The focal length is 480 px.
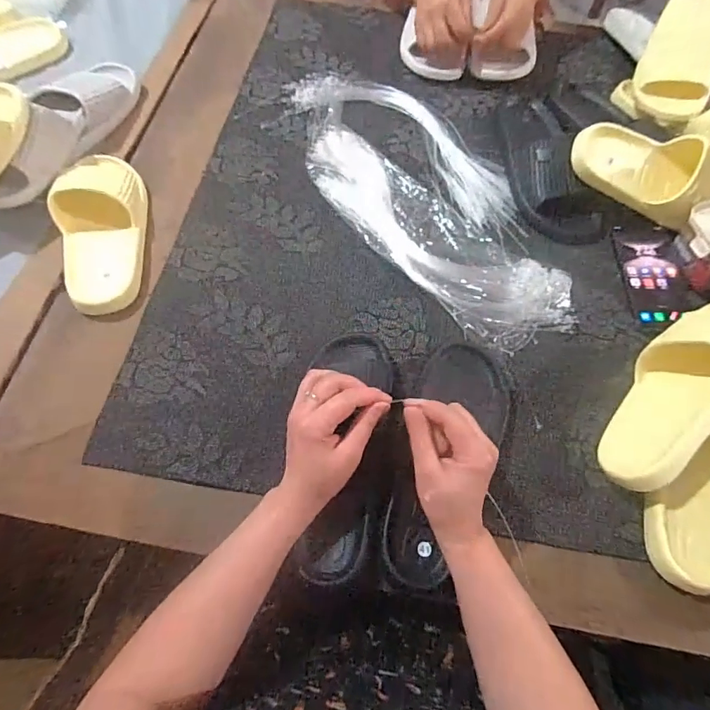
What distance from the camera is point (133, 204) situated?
614mm

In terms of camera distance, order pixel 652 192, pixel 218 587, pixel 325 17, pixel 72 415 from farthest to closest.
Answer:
pixel 325 17
pixel 652 192
pixel 72 415
pixel 218 587

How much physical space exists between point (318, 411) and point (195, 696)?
0.806 feet

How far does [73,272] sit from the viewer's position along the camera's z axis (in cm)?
57.8

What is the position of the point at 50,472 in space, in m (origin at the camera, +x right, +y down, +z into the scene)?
(-0.330, 0.128, 0.517)

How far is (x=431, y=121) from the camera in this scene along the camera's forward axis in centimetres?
73.5

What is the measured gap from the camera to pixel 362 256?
619 millimetres

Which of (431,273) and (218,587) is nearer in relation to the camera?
(218,587)

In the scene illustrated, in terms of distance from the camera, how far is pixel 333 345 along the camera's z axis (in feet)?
1.750

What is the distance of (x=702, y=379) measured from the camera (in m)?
0.476

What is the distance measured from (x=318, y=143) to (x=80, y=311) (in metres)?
0.391

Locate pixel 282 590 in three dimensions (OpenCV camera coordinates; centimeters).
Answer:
(-8.0, 26.0, 52.6)

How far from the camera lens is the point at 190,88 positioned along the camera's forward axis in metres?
0.769

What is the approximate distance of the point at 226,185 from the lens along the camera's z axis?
675 millimetres

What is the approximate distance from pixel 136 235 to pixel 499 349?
18.74 inches

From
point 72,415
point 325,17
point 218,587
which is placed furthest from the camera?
point 325,17

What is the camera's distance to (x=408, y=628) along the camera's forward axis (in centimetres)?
47.9

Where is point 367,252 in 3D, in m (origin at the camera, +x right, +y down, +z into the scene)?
(0.016, -0.134, 0.621)

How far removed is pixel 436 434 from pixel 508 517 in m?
0.140

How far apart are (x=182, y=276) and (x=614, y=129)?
22.78 inches

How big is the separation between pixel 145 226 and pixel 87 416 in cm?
25.6

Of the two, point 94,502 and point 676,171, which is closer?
point 94,502

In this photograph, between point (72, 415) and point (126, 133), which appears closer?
point (72, 415)
